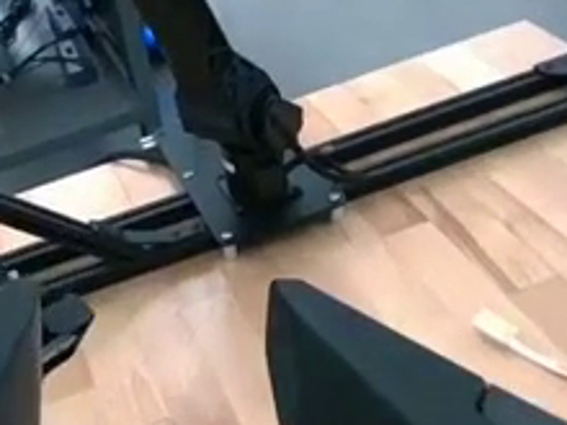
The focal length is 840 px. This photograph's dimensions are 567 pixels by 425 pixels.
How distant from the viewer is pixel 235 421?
25.18 inches

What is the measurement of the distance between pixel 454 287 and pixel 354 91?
316mm

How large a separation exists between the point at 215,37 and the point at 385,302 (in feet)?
0.840

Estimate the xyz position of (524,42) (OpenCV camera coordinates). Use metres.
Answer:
(0.257, -0.191, 1.007)

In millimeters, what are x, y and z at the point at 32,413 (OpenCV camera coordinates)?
(-28, 23, 92)

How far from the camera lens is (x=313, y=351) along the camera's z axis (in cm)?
9.4

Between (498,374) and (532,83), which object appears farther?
(532,83)

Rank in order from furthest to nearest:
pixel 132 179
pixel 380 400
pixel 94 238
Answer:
1. pixel 132 179
2. pixel 94 238
3. pixel 380 400

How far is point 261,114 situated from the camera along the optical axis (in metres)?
0.718

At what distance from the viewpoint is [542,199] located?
2.634 feet

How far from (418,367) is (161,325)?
65.2cm

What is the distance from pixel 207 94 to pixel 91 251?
0.180 meters

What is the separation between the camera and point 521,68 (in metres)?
0.962

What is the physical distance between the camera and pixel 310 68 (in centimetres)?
265.5

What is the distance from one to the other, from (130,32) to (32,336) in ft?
6.792

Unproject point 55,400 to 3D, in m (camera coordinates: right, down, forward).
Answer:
(-0.185, 0.153, 0.664)

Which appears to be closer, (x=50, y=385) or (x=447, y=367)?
(x=447, y=367)

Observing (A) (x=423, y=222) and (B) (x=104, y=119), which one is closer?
(A) (x=423, y=222)

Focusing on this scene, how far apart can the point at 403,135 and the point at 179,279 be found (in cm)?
27.9

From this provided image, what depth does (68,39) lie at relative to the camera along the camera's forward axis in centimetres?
245.8

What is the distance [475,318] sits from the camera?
0.703 metres

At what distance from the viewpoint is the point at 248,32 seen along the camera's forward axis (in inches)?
113.62

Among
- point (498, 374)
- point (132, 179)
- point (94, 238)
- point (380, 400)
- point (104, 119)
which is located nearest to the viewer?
point (380, 400)
